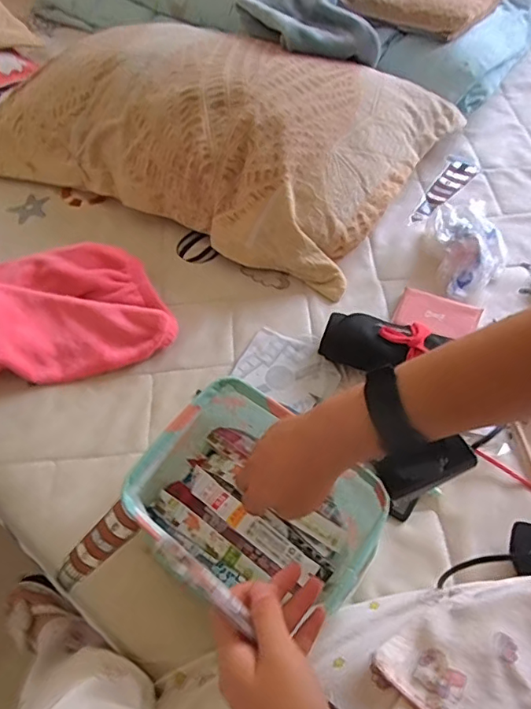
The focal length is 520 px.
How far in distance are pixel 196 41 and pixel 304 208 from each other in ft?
1.158

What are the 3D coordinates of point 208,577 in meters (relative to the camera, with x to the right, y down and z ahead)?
(-0.036, 0.137, 0.318)

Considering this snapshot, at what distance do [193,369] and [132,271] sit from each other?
0.543 feet

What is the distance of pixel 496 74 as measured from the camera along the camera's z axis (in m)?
0.886

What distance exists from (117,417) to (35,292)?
206mm

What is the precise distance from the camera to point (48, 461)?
590 millimetres

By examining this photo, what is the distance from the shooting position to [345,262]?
768mm

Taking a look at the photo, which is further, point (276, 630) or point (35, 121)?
point (35, 121)

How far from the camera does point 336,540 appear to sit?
0.517m

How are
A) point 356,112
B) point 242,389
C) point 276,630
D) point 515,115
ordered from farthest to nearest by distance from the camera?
1. point 515,115
2. point 356,112
3. point 242,389
4. point 276,630

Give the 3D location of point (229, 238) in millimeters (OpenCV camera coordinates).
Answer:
(-51, -162, 716)

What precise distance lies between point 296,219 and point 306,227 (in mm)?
17

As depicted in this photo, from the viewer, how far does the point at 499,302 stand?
0.694 metres

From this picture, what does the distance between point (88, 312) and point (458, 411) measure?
488mm

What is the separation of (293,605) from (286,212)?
0.476m

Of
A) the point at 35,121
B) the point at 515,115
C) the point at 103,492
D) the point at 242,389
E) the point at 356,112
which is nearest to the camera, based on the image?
the point at 242,389

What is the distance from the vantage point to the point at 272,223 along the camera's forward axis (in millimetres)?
681

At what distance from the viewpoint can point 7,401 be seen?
63.3 cm

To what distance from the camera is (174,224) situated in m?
0.784

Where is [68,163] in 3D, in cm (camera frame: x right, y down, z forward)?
(-32.1, -31.0, 82.5)

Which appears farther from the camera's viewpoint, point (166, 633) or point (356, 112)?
point (356, 112)

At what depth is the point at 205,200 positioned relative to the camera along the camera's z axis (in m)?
0.732

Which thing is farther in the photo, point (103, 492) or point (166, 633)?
point (103, 492)
